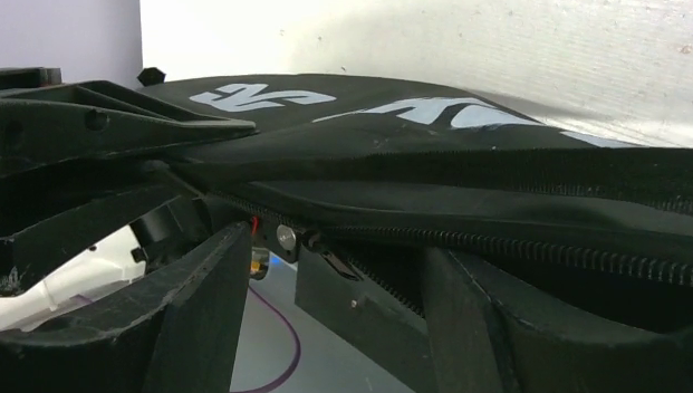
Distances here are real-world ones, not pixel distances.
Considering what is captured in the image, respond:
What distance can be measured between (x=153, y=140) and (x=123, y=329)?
0.138 meters

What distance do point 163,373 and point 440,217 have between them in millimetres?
76

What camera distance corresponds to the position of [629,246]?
10.1 cm

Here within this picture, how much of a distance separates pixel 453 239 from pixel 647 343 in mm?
75

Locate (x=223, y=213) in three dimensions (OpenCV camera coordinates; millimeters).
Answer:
(-132, 18, 521)

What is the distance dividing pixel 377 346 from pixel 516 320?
44.3 cm

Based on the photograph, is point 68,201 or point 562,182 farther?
point 68,201

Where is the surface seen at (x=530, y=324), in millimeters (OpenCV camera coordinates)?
(27, 19, 72)

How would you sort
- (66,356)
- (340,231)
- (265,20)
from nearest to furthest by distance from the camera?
(66,356) → (340,231) → (265,20)

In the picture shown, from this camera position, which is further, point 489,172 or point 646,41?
point 646,41

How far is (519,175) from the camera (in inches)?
5.96

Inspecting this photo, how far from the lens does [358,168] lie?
0.161m

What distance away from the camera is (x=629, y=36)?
27.8 centimetres

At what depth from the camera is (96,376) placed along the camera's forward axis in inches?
2.18

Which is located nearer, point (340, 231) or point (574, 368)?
point (574, 368)

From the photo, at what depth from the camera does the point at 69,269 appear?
17.05 inches

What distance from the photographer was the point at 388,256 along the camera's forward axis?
0.139 meters

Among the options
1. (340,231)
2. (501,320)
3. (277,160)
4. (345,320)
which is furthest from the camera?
(345,320)

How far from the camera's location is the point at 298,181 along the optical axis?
16.5 cm

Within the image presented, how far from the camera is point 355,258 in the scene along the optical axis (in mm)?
142

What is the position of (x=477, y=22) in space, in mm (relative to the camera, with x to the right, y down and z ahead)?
(93, -123, 337)

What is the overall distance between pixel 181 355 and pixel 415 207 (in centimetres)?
7.4

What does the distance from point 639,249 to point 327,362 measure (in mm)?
502
